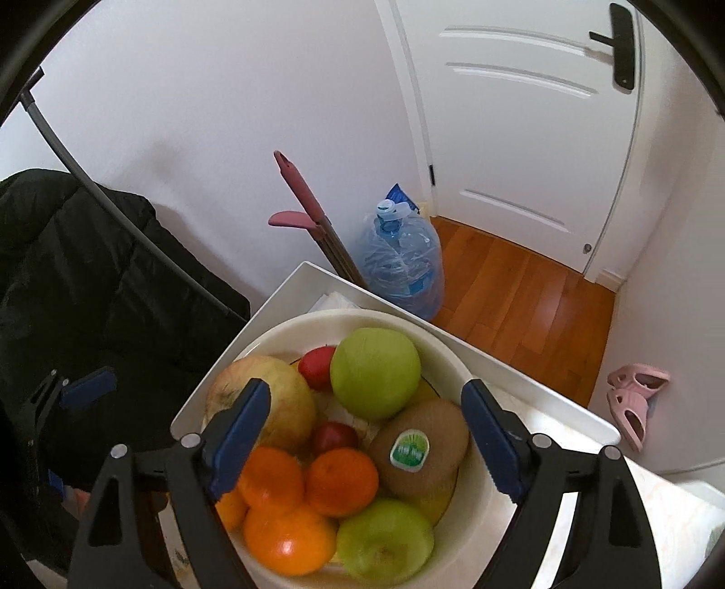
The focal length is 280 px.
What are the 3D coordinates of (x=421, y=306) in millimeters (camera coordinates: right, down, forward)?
(180, -6, 853)

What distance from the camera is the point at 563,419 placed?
0.13 meters

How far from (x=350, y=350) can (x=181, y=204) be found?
20.96 inches

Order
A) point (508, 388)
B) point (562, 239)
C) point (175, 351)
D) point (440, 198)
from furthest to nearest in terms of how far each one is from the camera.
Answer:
1. point (440, 198)
2. point (562, 239)
3. point (175, 351)
4. point (508, 388)

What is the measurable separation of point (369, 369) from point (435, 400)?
4.0 centimetres

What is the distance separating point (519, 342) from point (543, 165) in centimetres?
62.2

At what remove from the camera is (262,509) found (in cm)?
10.4

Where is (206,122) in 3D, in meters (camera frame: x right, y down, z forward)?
(-0.320, -0.378, 0.403)

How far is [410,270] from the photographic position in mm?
726

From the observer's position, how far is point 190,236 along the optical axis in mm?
505

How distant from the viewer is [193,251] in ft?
1.72

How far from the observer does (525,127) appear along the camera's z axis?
62.3 cm

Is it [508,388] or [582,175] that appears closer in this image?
[508,388]

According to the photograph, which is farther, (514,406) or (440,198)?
(440,198)

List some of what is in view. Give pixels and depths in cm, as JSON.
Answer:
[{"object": "white bowl", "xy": [453, 363], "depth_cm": 14.8}, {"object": "large yellow-red apple", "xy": [290, 403], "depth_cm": 14.2}, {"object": "white table", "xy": [290, 283], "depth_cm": 22.4}, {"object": "kiwi", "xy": [419, 446], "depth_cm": 12.3}]

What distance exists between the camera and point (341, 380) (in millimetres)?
152

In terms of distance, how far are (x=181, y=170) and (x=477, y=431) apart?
0.62m

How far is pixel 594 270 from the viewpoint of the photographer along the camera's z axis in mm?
833
